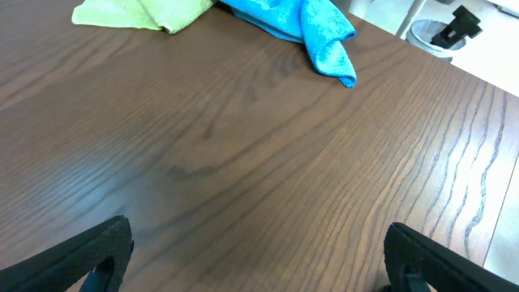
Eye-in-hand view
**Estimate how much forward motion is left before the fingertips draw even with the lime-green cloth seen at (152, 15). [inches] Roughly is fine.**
roughly 13 inches

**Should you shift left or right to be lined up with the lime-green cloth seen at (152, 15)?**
left

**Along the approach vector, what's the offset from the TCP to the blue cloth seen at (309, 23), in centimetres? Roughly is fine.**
roughly 31 centimetres

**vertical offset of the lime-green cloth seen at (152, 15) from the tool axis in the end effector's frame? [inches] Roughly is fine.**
up by 3 inches

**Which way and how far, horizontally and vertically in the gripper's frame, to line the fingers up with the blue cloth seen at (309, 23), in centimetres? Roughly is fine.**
right by 7 centimetres; up by 7 centimetres

